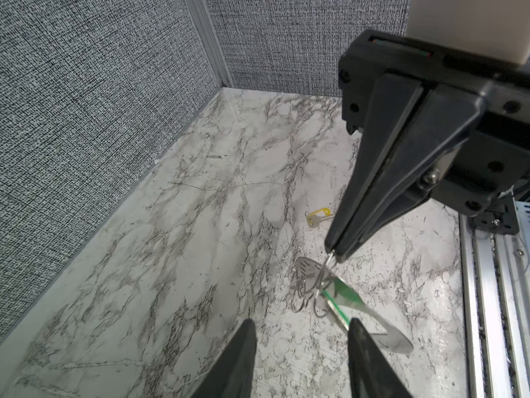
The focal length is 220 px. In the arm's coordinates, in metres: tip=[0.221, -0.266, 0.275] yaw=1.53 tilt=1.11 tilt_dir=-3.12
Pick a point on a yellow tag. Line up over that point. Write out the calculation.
Yellow tag: pixel (326, 212)
Where the gripper would land: (320, 367)
Error right in the picture ~ 0.028 m
Error up in the picture ~ 0.237 m
Picture right, in the arm's axes = (cos(yaw), sin(yaw)) = (cos(1.53), sin(1.53)) = (0.041, 0.999)
Picture up, in the arm's axes = (-sin(yaw), cos(yaw)) = (-0.999, 0.041)
Move = error right * picture right + error up * picture up = 0.028 * (0.041, 0.999) + 0.237 * (-0.999, 0.041) = (-0.236, 0.038) m
New position = tip + move = (0.221, -0.266) + (-0.236, 0.038) = (-0.015, -0.228) m
Length of the move = sqrt((-0.236)**2 + 0.038**2) = 0.239 m
Lined up before the move (within 0.02 m)? 0.239 >= 0.02, so no
